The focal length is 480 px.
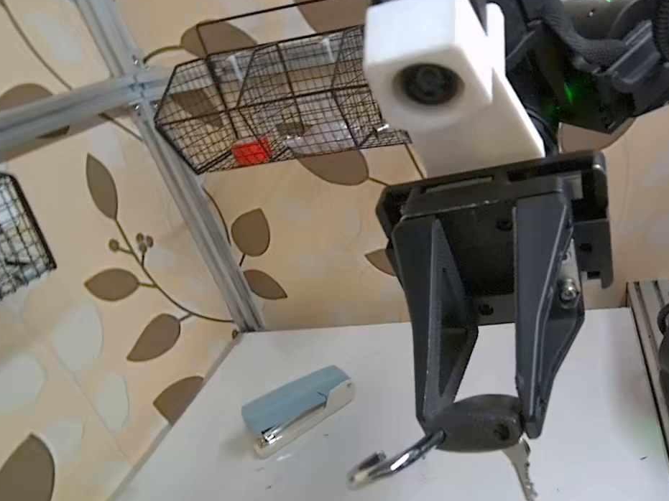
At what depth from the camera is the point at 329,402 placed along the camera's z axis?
0.691 meters

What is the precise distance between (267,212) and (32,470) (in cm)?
46.9

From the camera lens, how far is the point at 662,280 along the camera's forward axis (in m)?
0.688

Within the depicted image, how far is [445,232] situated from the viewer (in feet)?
0.647

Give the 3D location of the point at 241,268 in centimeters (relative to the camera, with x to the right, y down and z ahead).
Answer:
(-16.3, 3.9, 100.3)

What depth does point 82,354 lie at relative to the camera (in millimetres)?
748

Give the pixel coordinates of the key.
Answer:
[523,473]

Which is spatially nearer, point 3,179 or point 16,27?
point 3,179

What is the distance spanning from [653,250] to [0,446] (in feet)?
2.947

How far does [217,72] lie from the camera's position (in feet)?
2.628

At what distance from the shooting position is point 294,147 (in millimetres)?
703

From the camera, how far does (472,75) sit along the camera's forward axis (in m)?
0.141

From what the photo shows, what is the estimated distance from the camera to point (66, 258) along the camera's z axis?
0.755 metres

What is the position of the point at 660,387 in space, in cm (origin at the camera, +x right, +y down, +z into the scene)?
(40.9, 15.9, 51.4)

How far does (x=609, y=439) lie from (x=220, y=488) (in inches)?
19.57

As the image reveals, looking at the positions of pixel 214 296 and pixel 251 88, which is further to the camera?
pixel 214 296

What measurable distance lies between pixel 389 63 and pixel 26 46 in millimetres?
750

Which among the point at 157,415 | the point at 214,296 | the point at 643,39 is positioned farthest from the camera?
the point at 214,296
